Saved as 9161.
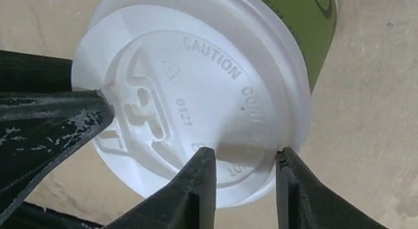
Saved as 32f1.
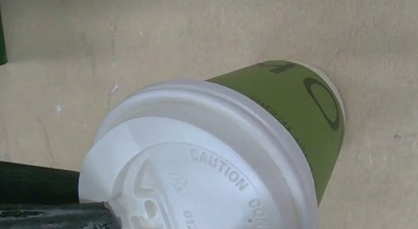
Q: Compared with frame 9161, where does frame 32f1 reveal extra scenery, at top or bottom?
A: Top.
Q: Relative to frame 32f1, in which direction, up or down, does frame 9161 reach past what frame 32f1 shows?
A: Down.
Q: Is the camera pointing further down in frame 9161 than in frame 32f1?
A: Yes.
